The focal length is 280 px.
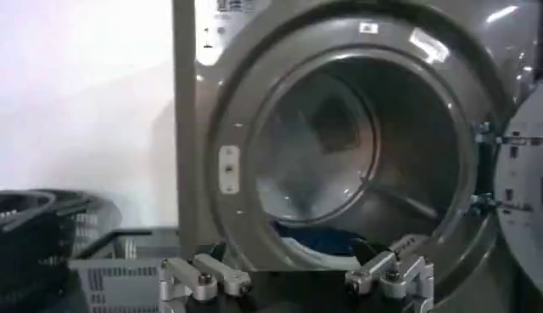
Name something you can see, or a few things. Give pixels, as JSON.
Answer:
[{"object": "blue garment", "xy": [316, 241]}]

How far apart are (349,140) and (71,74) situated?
8.0 cm

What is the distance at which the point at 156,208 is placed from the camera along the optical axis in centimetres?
8.3

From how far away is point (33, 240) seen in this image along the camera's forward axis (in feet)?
0.21

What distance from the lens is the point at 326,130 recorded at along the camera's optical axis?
0.08m

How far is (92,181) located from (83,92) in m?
0.03

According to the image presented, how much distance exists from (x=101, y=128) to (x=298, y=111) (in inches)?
2.22

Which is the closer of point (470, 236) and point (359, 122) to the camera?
point (470, 236)

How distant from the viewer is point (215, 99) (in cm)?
3.5

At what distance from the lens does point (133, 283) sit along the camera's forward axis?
0.06 metres

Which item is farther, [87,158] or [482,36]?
[87,158]

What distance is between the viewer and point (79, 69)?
0.08m

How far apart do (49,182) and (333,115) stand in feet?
0.28

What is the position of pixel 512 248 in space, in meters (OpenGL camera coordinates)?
(0.031, -0.011, -0.036)

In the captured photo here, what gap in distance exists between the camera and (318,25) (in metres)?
0.04

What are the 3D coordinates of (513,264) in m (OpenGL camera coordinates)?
(0.034, -0.015, -0.039)

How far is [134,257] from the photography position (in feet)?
0.26

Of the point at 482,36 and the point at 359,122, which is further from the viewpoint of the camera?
the point at 359,122
